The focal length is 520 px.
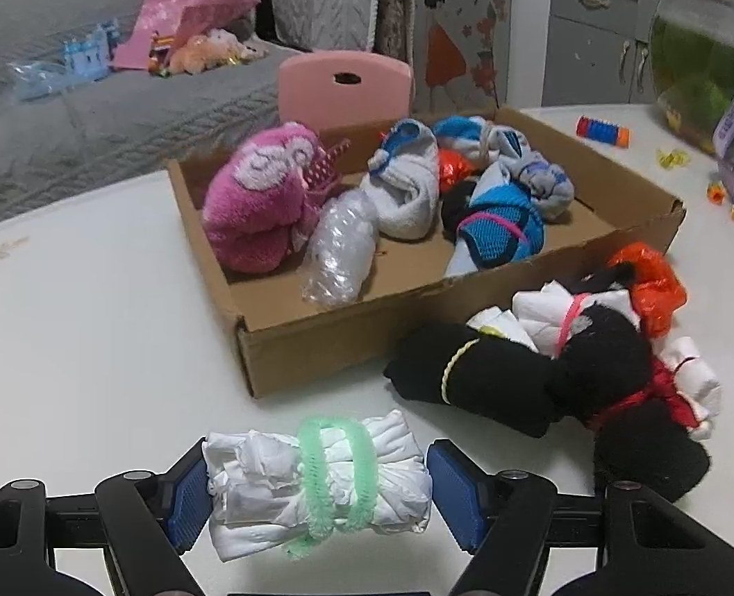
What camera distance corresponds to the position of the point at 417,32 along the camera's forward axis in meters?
1.37

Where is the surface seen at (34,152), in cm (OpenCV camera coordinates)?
(-68.2, -31.7, 89.1)

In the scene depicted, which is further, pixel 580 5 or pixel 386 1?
pixel 580 5

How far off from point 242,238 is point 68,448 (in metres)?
0.16

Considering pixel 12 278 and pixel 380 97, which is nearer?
pixel 12 278

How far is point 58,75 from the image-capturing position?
1091 mm

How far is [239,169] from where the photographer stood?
29.3 centimetres

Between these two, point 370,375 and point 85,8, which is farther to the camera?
point 85,8

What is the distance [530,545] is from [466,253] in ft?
0.70

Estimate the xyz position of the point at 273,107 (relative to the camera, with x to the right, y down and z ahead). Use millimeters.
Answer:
(-199, -422, 1082)

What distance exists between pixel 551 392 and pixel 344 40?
1093mm

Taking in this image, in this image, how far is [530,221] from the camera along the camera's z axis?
11.57 inches

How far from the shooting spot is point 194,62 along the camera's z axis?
3.623 feet

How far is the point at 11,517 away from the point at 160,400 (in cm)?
18.3

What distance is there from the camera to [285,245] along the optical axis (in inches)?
12.62

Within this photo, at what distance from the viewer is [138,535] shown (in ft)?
0.24

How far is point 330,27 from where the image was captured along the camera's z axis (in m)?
1.08
